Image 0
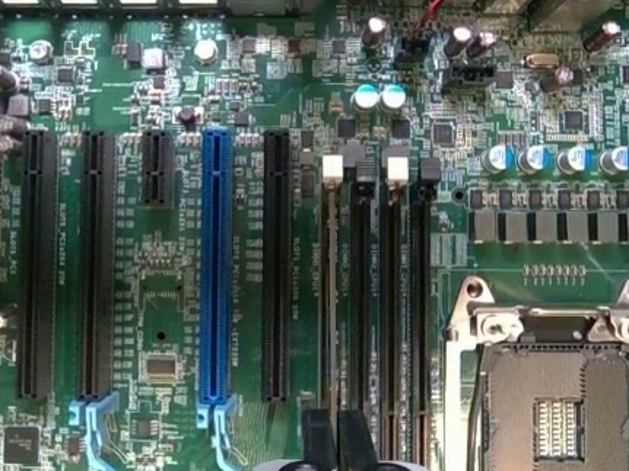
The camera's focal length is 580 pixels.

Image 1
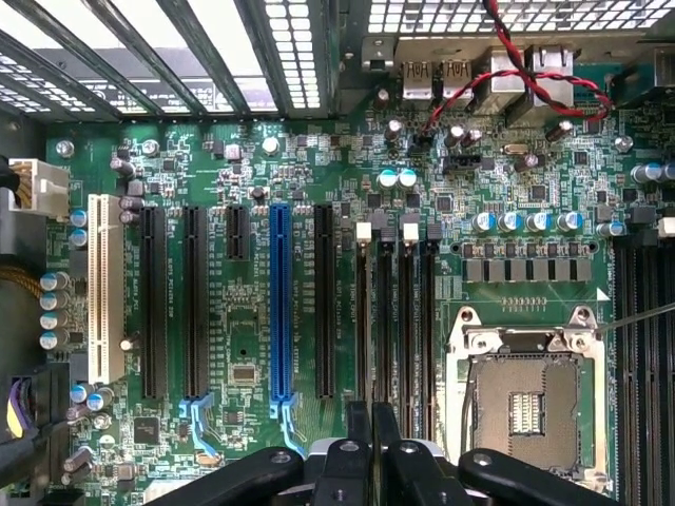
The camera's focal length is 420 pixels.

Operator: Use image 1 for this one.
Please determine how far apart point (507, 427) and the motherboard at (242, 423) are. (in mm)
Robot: distance from point (507, 427) to the motherboard at (242, 423) is roughly 128 millimetres
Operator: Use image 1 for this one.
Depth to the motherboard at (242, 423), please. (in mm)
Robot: The camera sees the motherboard at (242, 423) at a depth of 200 millimetres.
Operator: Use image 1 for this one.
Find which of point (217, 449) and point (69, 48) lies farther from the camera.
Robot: Of point (217, 449) and point (69, 48), the one sitting further away is point (217, 449).
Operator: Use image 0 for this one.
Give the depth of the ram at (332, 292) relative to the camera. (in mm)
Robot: The ram at (332, 292) appears at a camera distance of 197 millimetres.
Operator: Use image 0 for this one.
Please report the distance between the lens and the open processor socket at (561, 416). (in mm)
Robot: The open processor socket at (561, 416) lies at roughly 201 millimetres from the camera.
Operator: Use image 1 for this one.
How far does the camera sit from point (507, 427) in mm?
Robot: Seen from the camera, point (507, 427) lies at a depth of 198 millimetres.
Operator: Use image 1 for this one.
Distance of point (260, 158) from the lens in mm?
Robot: Point (260, 158) has a depth from the camera of 202 millimetres.
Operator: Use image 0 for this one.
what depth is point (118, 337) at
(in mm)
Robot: Point (118, 337) appears at a camera distance of 197 millimetres.
